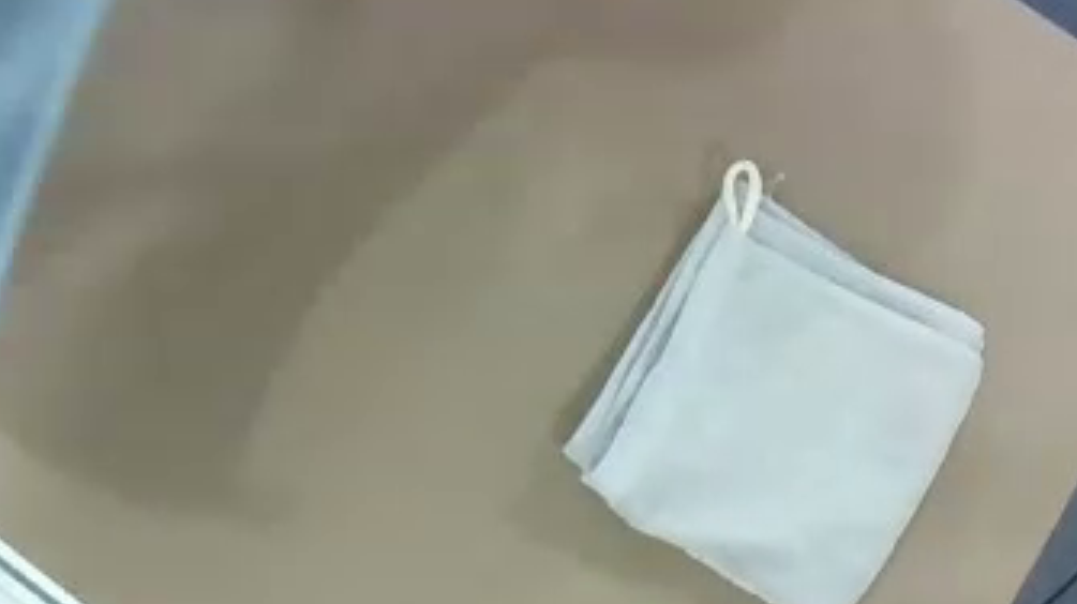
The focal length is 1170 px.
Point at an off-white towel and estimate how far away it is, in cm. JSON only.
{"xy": [782, 399], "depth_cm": 58.7}
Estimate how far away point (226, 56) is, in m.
0.65
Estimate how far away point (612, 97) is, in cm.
64.2
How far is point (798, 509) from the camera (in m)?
0.56
